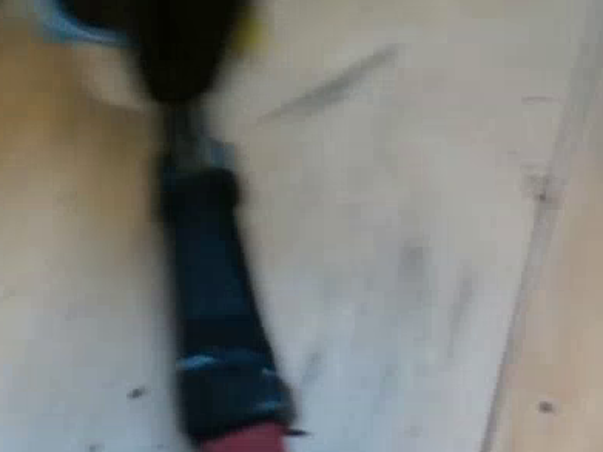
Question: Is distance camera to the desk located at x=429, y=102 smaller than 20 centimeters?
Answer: no

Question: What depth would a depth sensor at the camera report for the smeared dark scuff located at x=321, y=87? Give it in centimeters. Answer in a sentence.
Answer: The range from the camera to the smeared dark scuff located at x=321, y=87 is 38.1 centimeters.

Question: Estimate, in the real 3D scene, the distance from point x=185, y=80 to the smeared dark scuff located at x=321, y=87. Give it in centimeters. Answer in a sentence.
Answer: Measured in 3D, the distance from point x=185, y=80 to the smeared dark scuff located at x=321, y=87 is 16.4 centimeters.

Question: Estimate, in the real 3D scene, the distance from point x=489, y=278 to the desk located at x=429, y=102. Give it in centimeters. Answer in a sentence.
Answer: From point x=489, y=278 to the desk located at x=429, y=102 it is 8.0 centimeters.

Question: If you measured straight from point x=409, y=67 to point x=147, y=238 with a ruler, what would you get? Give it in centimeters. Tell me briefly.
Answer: Going straight from point x=409, y=67 to point x=147, y=238 covers 12.9 centimeters.

